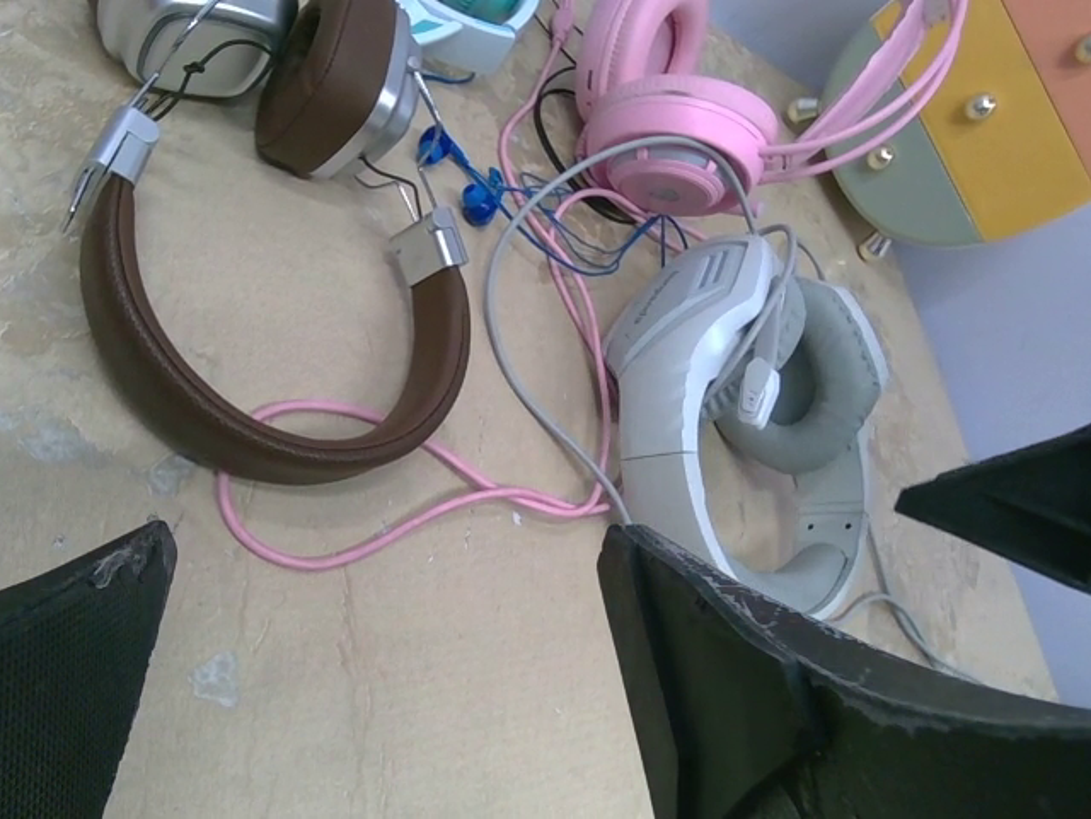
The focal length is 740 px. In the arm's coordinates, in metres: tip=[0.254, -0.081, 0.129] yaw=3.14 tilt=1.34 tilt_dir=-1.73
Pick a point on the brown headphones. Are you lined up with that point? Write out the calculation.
Brown headphones: pixel (346, 52)
Spot straight below the gripper: (204, 630)
Offset right in the picture ≈ 0.000 m
Offset up in the picture ≈ 0.200 m
Picture right, in the arm's axes = (cos(yaw), sin(yaw)) = (cos(3.14), sin(3.14)) = (-1.000, 0.002)
Picture up, in the arm's axes = (-sin(yaw), cos(yaw)) = (-0.002, -1.000)
Move = offset right × picture right + offset up × picture up = 0.000 × (-1.000, 0.002) + 0.200 × (-0.002, -1.000) = (0.000, -0.200) m
Target = tip + move = (0.254, -0.081) + (0.000, -0.200) = (0.254, -0.281) m
Distance to move = √(0.000² + (-0.200)²) = 0.200 m
Lined up (within 0.02 m)? 0.200 ≥ 0.02, so no
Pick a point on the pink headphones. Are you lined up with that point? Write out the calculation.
Pink headphones: pixel (643, 92)
Spot straight below the gripper: (204, 630)
Offset right in the picture ≈ 0.172 m
Offset up in the picture ≈ 0.289 m
Picture right, in the arm's axes = (cos(yaw), sin(yaw)) = (cos(3.14), sin(3.14)) = (-1.000, 0.002)
Picture up, in the arm's axes = (-sin(yaw), cos(yaw)) = (-0.002, -1.000)
Move = offset right × picture right + offset up × picture up = 0.172 × (-1.000, 0.002) + 0.289 × (-0.002, -1.000) = (-0.173, -0.289) m
Target = tip + move = (0.254, -0.081) + (-0.173, -0.289) = (0.081, -0.370) m
Distance to move = √((-0.173)² + (-0.289)²) = 0.337 m
Lined up (within 0.02 m)? 0.337 ≥ 0.02, so no
